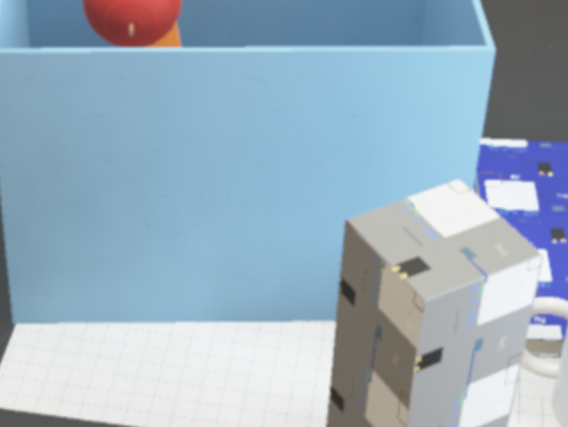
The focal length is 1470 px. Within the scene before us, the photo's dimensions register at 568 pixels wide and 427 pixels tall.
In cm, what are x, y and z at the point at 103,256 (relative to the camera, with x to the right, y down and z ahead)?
(-11.8, 2.8, 95.7)

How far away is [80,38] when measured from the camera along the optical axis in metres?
1.079

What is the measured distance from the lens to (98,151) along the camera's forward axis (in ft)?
2.962

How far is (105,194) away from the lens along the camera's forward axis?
3.033ft

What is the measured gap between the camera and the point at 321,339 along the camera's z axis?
0.994 metres

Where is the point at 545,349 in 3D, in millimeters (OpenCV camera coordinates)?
(174, 91, 990)

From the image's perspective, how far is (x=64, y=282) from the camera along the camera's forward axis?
97.0 centimetres

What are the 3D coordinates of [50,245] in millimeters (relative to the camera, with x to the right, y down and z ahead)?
(-152, 21, 948)

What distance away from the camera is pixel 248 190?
0.930 m

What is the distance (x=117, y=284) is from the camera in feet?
3.195

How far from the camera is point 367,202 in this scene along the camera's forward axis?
0.943m

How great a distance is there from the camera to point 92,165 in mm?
909
